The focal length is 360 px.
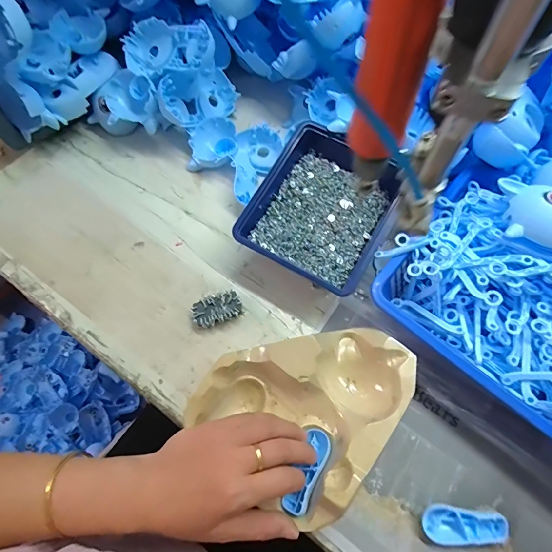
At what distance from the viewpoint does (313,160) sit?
425 mm

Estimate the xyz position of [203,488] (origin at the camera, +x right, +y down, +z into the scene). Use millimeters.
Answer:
(-54, 159, 268)

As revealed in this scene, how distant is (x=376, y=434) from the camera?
0.30m

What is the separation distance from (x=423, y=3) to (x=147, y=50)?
43.6 centimetres

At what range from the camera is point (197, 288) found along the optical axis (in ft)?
1.37

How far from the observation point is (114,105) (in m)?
0.47

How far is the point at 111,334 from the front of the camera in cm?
39.9

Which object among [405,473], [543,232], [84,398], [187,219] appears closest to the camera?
[543,232]

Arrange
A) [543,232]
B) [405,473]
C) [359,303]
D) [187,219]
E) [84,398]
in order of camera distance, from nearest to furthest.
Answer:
[543,232] → [405,473] → [359,303] → [187,219] → [84,398]

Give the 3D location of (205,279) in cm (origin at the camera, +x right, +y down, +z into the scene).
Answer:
(-8.4, 0.4, 42.2)

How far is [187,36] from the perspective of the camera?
1.451ft

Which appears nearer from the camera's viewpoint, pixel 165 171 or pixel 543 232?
pixel 543 232

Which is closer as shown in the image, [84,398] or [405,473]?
[405,473]

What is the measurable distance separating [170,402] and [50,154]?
39.3 cm

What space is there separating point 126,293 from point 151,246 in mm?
65

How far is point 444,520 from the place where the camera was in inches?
12.15

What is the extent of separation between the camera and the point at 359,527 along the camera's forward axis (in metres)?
0.32

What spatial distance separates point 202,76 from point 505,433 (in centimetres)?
55.6

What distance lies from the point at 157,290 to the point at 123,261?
2.35 inches

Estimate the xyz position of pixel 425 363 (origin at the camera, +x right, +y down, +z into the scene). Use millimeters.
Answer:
(155, 91, 372)

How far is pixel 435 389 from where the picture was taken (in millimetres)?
362

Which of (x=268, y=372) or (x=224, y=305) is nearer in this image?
(x=268, y=372)

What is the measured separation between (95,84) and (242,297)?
35.2cm
